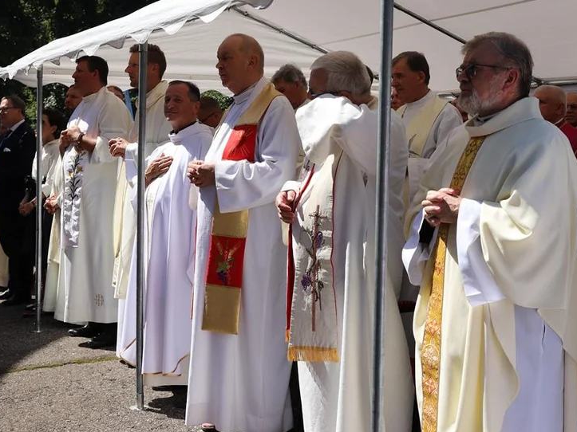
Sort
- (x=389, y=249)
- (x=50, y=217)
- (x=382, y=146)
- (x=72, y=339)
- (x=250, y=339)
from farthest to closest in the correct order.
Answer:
(x=50, y=217), (x=72, y=339), (x=250, y=339), (x=389, y=249), (x=382, y=146)

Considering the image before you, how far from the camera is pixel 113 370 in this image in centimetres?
653

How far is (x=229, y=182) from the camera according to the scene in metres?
4.80

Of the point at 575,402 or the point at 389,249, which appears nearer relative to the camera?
the point at 575,402

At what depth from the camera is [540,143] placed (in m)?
3.29

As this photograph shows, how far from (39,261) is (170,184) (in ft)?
8.69

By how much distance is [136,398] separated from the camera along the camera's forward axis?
18.9 ft

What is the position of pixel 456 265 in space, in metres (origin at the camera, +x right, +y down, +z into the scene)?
(0.67, 0.19, 3.42)

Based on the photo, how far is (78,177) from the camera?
25.0 ft

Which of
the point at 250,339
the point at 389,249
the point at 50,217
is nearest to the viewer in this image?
the point at 389,249

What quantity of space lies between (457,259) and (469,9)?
10.1ft

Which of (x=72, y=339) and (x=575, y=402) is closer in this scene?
(x=575, y=402)

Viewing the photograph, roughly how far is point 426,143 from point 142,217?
1855 mm

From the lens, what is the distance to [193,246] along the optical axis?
18.7ft

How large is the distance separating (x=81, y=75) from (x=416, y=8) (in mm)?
3128

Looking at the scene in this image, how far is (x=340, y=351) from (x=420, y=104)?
5.41 ft

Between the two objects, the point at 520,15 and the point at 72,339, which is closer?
the point at 520,15

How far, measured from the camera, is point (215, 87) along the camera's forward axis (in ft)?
32.3

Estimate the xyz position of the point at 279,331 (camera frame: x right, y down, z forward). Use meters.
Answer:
(-0.05, 0.65, 4.85)

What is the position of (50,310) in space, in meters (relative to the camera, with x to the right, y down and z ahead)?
(-2.35, 0.94, 8.54)

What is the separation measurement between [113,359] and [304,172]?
317 centimetres

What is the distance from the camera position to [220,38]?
291 inches

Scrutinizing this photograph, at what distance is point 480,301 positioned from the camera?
3195 millimetres
